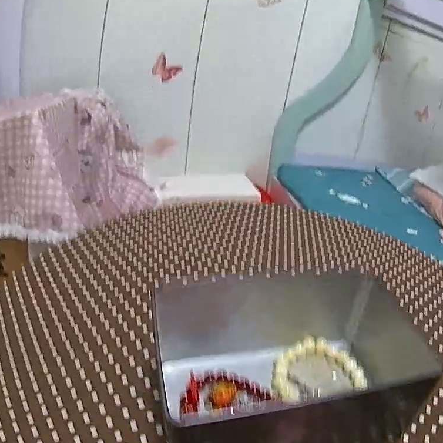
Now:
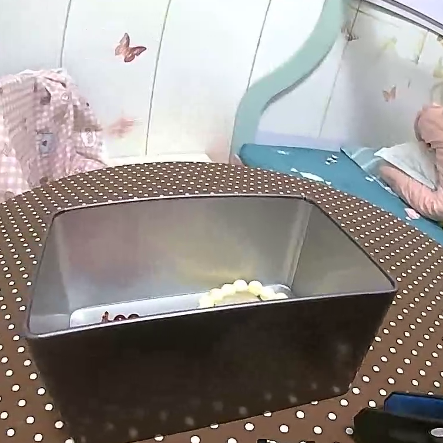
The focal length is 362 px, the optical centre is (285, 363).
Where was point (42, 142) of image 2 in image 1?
[84, 162]
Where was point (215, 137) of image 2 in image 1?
[254, 157]
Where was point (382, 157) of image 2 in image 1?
[417, 179]
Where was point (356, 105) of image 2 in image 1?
[390, 125]
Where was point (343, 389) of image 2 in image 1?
[397, 435]
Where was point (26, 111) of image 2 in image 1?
[68, 132]
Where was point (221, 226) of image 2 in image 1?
[296, 296]
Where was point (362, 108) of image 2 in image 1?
[396, 128]
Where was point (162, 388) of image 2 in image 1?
out of view
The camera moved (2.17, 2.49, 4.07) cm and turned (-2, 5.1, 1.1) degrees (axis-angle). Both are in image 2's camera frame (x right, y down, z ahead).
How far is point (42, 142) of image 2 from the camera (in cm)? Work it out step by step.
Match in image 1: (84, 162)
Lens distortion: too large to triangulate
Estimated depth ≈ 76.7 cm
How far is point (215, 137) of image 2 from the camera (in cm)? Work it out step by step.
Match in image 1: (254, 157)
Lens distortion: too large to triangulate
Estimated depth ≈ 135.1 cm
